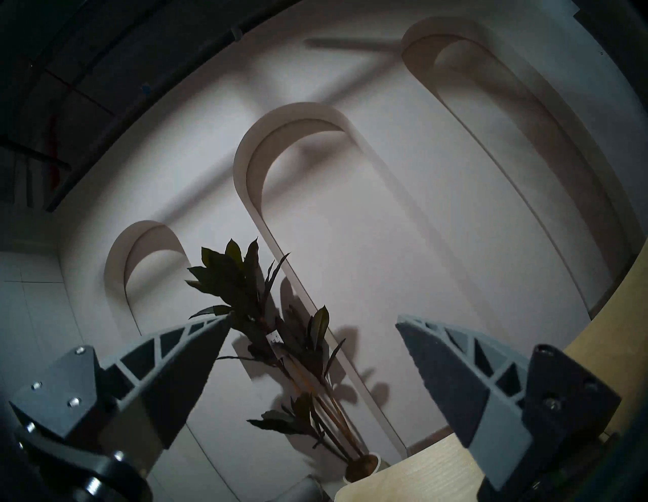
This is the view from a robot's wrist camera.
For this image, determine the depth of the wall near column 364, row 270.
The camera is 1.48 m from the wall near column 364, row 270.
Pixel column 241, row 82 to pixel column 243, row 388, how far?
2.06 m
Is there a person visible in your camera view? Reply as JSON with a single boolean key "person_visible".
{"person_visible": false}
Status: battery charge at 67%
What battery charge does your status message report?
The status message reports a battery charge of 67%.
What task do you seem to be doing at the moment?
No clear task; gripper open and empty
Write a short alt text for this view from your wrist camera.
A tilted view between two gripper fingers shows a potted leafy plant in front of a pale wall with arched recesses.
